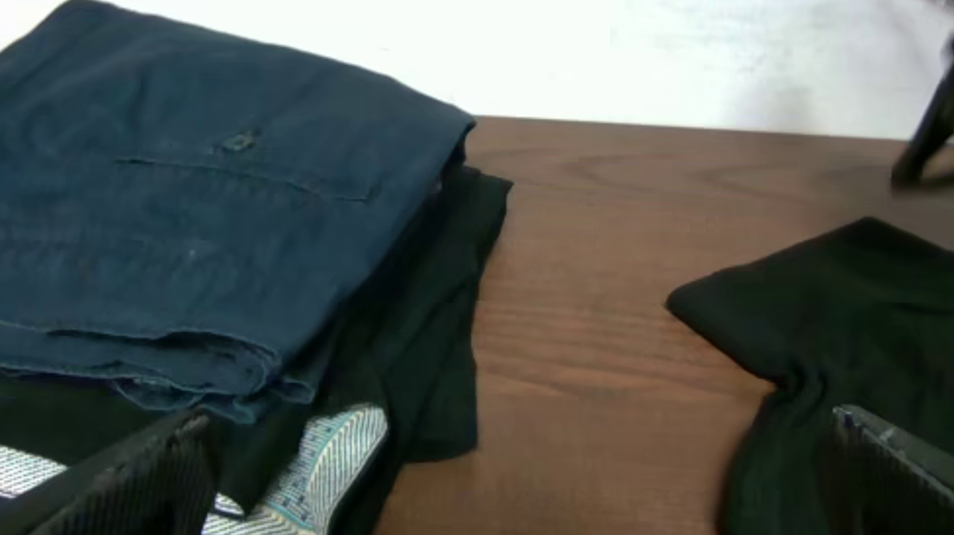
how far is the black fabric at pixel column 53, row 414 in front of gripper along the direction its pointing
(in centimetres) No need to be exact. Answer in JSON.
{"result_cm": 10}
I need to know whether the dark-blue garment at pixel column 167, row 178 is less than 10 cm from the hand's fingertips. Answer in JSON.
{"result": false}
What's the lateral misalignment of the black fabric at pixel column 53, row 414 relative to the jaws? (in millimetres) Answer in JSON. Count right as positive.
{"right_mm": -166}
